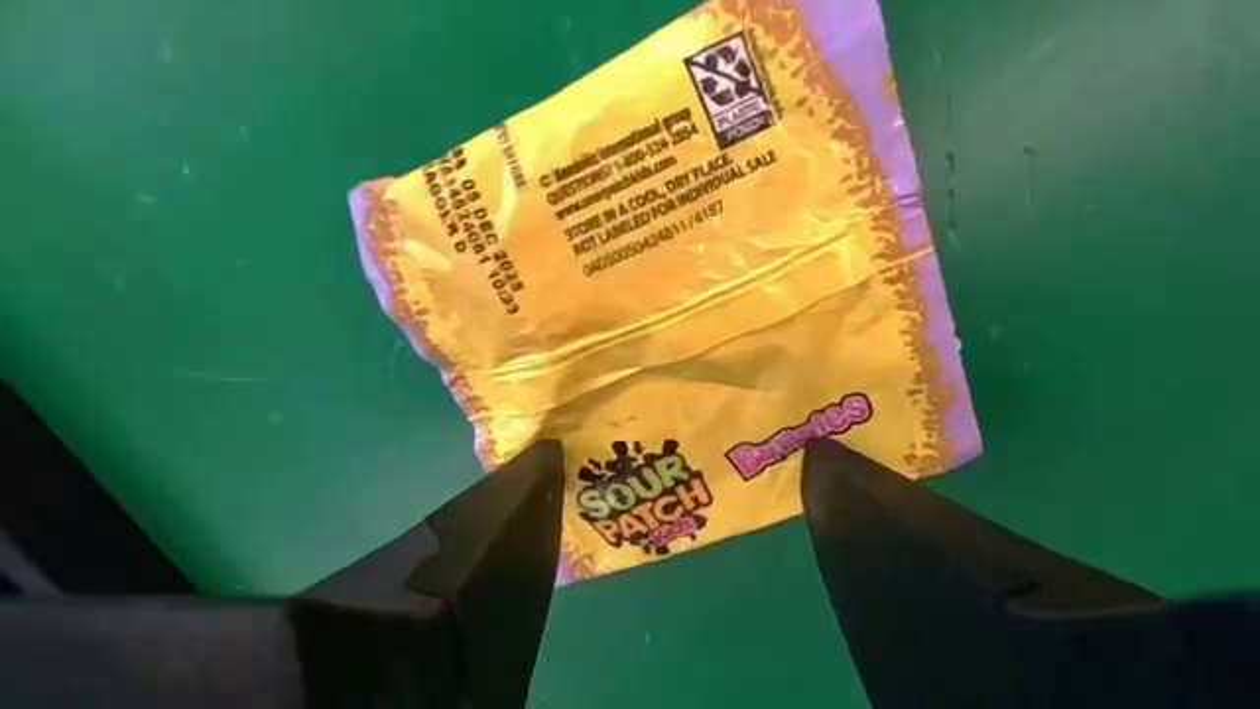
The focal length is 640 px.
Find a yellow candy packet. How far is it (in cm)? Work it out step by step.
Pixel: (654, 268)
Edges: (427, 359), (920, 207)
Size in the image = √((920 − 427)² + (359 − 207)²) = 516 px
True size ≈ 7.5 cm
Distance from the camera = focal length × true size ÷ size in the image = 640 × 7.5 ÷ 516 = 9.3 cm
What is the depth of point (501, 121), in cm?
9.6
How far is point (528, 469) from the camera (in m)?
0.091
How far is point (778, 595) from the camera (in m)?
0.115
